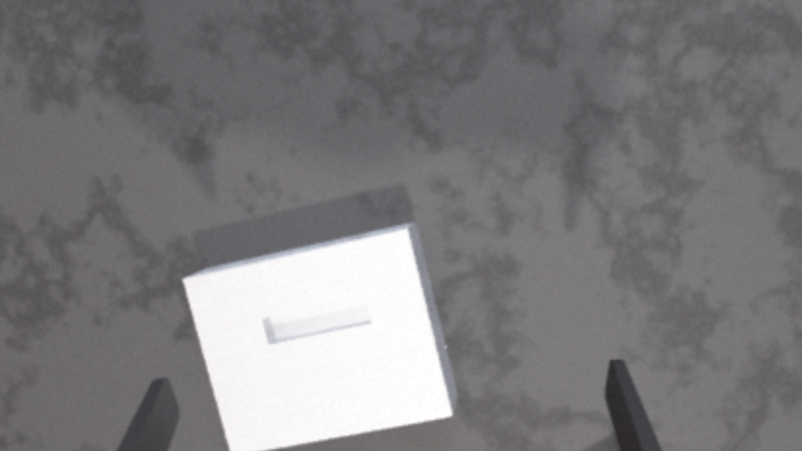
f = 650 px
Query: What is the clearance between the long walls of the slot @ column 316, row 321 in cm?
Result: 0.8 cm.
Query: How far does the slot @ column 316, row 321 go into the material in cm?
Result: 0.6 cm.
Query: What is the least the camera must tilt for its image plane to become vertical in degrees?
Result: 77°.
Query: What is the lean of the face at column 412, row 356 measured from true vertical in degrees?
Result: 90°.
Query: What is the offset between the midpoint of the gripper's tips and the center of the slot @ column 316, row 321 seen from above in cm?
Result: 2.9 cm.
